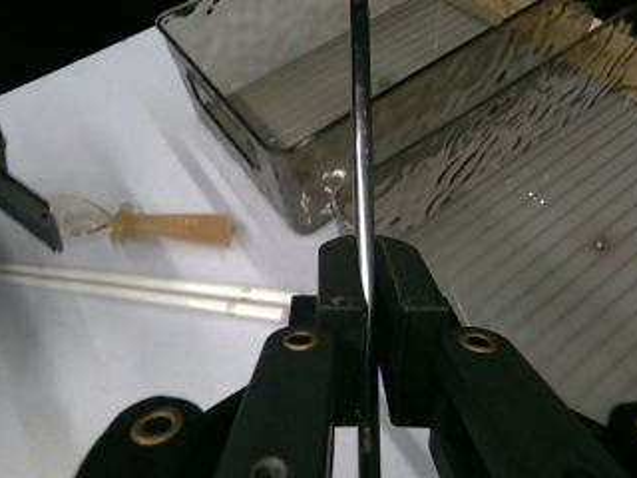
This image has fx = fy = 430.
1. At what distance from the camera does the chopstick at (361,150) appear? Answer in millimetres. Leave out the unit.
98
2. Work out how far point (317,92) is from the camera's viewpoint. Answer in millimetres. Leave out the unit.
334
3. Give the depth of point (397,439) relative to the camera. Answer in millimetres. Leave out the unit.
201
